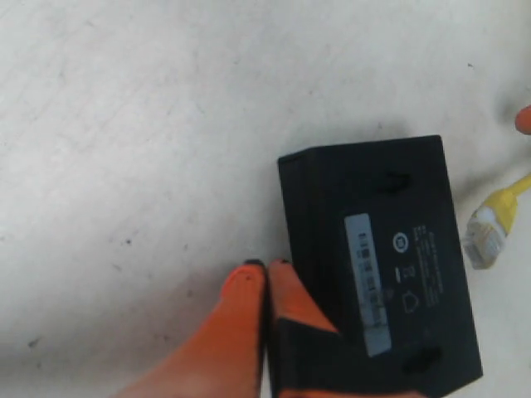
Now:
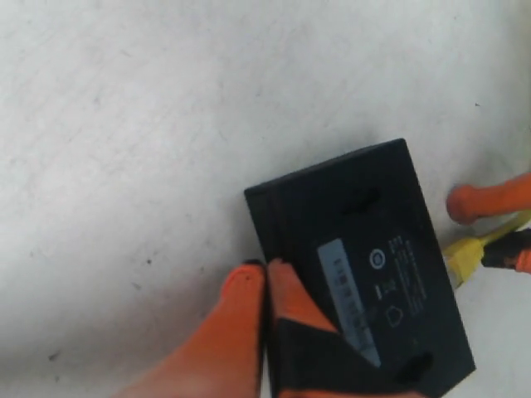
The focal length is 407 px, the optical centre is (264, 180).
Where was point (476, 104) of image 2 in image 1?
[469, 64]
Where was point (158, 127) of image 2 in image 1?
[130, 101]
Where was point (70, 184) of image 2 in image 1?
[38, 164]
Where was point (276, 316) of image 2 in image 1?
on the gripper
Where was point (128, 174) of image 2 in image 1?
[100, 152]
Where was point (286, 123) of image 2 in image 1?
[268, 93]
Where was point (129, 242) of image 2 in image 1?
[105, 222]
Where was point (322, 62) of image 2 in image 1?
[303, 26]
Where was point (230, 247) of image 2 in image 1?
[214, 223]
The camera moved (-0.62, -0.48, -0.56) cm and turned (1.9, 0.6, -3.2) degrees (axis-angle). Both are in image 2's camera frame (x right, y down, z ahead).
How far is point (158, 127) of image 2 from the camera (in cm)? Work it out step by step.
Same point in image 1: (130, 101)
Lens distortion: small
With the camera's turn undone = (130, 101) rotated by (-1.9, -0.6, 3.2) degrees = (130, 107)
Shift in x = 130 - 158 = -28 px
Pixels from centre = 130 - 264 = -134 px
Depth = (focal length · move right - pixels from centre · move ahead) / shift = (407 · (-0.62) - (-134) · (-0.56)) / (-28) = (-252.34 - 75.04) / (-28) = -327.38 / (-28) = 11.7 cm
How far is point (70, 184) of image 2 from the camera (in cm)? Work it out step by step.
Same point in image 1: (38, 164)
Lens distortion: small
With the camera's turn undone = (38, 164) rotated by (-1.9, -0.6, 3.2) degrees = (34, 165)
Shift in x = 34 - 70 = -36 px
Pixels from centre = 34 - 264 = -230 px
Depth = (focal length · move right - pixels from centre · move ahead) / shift = (407 · (-0.62) - (-230) · (-0.56)) / (-36) = (-252.34 - 128.8) / (-36) = -381.14 / (-36) = 10.6 cm
